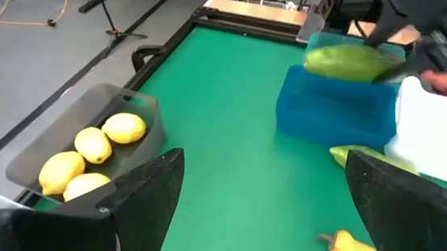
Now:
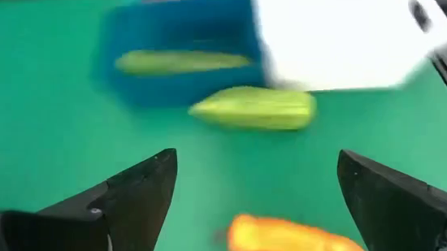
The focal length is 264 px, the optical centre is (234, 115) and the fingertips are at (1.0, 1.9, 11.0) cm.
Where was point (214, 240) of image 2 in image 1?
[316, 242]
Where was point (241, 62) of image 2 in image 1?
[370, 131]
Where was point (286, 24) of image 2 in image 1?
[417, 117]
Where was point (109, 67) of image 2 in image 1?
[278, 101]
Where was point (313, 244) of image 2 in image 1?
out of view
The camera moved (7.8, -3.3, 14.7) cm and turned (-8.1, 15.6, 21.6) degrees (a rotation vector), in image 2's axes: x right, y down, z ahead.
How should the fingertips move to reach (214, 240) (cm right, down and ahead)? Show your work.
Same point in image 1: (316, 242)
Lens distortion: small
Without the rotation = (316, 242) rotated by (8.1, -15.6, -21.6) degrees = (271, 171)
Shift in y = 171 − 240 = -69 px
Pixels from centre = 171 − 115 = 56 px
Depth = (focal length × move down − pixels from centre × move ahead) ÷ shift = (264 × (-3.3) − 56 × 14.7) ÷ (-69) = (-871.2 − 823.2) ÷ (-69) = -1694.4 ÷ (-69) = 24.6 cm
Right of the camera = (x − centre x) × depth ÷ focal length = (214 − 234) × 24.6 ÷ 264 = -1.9 cm
Down from the camera = (y − centre y) × depth ÷ focal length = (240 − 115) × 24.6 ÷ 264 = 11.6 cm
From the fingertips = (right, down, depth) − fingertips = (-1.9, 11.6, 24.6) − (1.0, 1.9, 11.0) = (-2.9, 9.7, 13.6) cm
Between the fingers? no
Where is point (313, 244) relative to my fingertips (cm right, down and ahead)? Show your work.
Same point in image 1: out of view, so can't triangulate
Depth ≈ 21.5 cm
Right of the camera = (x − centre x) × depth ÷ focal length = (313 − 234) × 21.5 ÷ 264 = 6.4 cm
Down from the camera = (y − centre y) × depth ÷ focal length = (244 − 115) × 21.5 ÷ 264 = 10.5 cm
From the fingertips = (right, down, depth) − fingertips = (6.4, 10.5, 21.5) − (1.0, 1.9, 11.0) = (5.4, 8.6, 10.5) cm
Between the fingers? no
